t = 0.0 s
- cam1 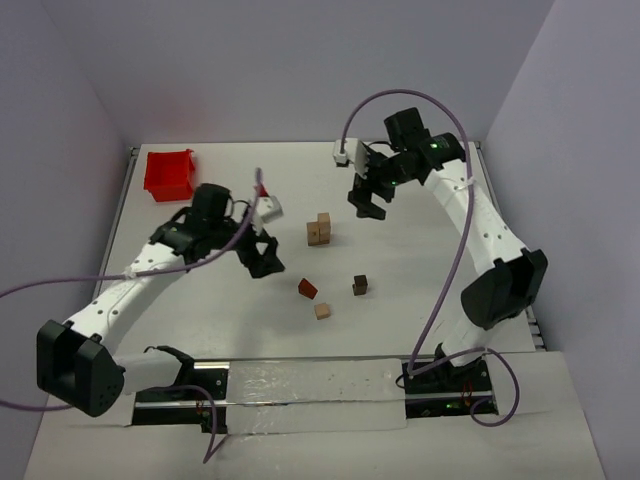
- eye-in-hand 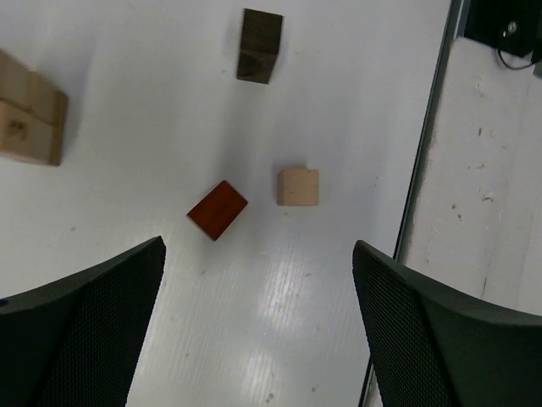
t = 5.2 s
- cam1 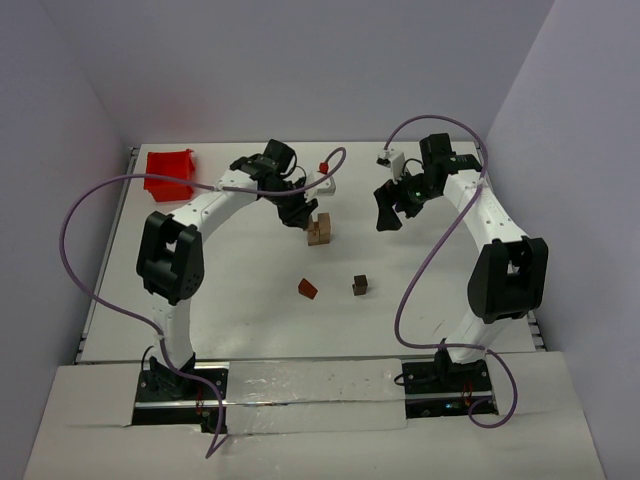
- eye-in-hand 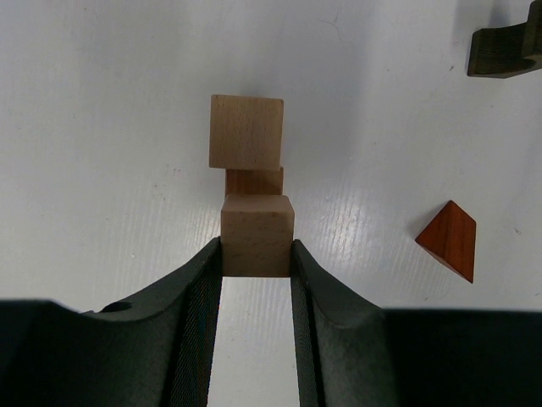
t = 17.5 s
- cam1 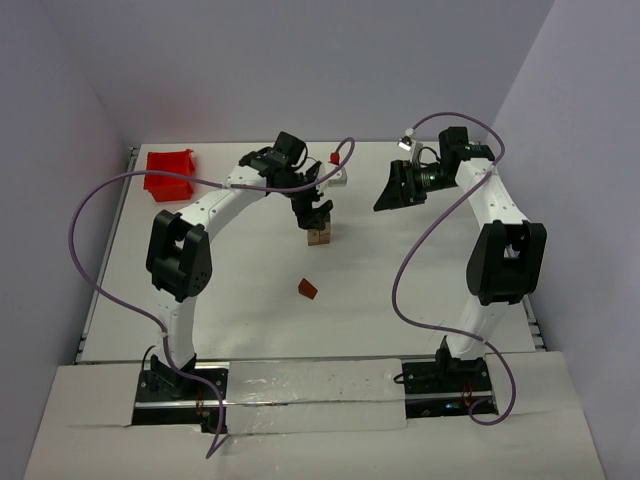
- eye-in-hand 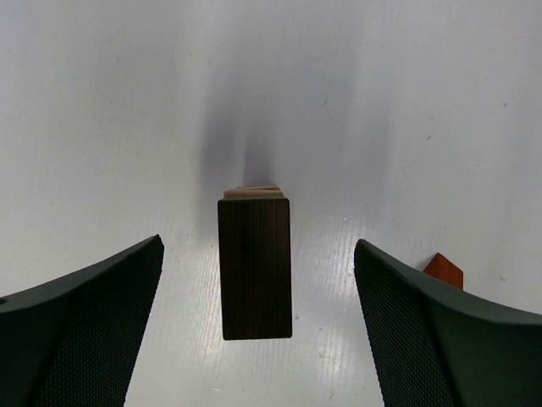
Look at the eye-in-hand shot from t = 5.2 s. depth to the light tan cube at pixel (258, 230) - 5.5 in
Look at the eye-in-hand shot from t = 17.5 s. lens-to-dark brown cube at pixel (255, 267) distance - 5.4 in
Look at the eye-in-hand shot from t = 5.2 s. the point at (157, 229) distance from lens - 9.8 in
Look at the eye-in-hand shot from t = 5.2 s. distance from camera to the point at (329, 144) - 9.5 in
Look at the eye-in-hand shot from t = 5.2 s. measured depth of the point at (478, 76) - 9.2 in
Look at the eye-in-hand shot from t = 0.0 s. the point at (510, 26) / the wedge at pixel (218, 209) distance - 13.3 in
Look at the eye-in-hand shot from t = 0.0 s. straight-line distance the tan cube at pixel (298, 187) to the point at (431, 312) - 7.9 in
